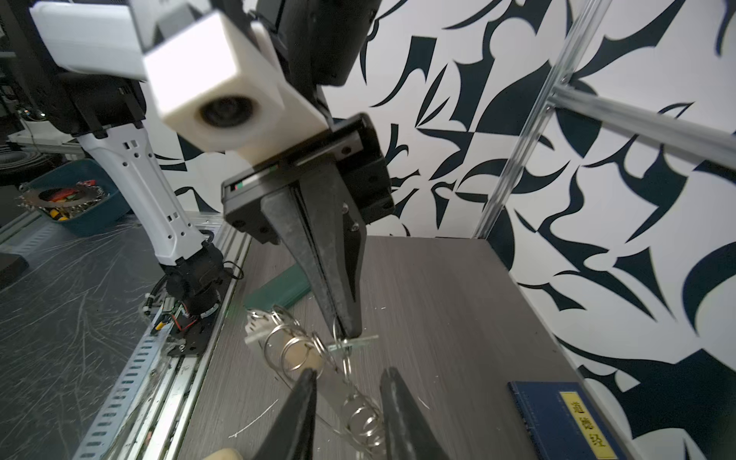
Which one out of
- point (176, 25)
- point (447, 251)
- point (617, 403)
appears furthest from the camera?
point (447, 251)

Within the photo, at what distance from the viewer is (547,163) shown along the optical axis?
64.8 centimetres

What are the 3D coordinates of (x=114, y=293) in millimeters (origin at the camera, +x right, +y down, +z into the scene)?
(-492, 117, 534)

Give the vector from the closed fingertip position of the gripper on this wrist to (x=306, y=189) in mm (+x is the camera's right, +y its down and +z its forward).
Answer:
(-23, -72, 44)

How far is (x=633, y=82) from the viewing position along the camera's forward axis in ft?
1.555

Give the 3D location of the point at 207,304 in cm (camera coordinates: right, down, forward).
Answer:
(-27.9, 12.9, 50.1)

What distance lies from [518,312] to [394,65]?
2.024 feet

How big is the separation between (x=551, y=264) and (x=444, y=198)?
12.48 inches

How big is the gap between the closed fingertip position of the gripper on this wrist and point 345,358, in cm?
3.4

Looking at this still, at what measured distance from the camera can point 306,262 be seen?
133 mm

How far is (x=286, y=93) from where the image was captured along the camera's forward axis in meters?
0.110

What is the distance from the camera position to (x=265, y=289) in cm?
55.9

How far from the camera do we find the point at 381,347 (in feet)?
1.673

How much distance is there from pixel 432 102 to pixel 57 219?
942 mm

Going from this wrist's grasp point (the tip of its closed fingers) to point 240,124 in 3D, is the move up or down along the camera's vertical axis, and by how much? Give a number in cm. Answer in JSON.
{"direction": "up", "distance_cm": 8.8}

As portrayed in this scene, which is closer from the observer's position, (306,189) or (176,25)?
(176,25)

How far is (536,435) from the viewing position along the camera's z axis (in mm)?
415

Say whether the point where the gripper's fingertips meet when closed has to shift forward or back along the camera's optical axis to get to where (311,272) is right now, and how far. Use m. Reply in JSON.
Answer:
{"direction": "forward", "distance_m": 0.037}

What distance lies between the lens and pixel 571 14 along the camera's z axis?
551mm

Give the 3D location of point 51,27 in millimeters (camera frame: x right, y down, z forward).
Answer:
(-291, -189, 251)

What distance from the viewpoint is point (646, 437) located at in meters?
0.433

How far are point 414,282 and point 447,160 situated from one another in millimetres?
340

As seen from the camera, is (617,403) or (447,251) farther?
(447,251)

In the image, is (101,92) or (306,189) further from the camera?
(101,92)

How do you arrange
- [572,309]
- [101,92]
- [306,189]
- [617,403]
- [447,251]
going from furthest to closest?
[447,251] → [572,309] → [617,403] → [101,92] → [306,189]

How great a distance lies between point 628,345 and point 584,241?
7.57 inches

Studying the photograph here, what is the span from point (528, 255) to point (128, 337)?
0.919 m
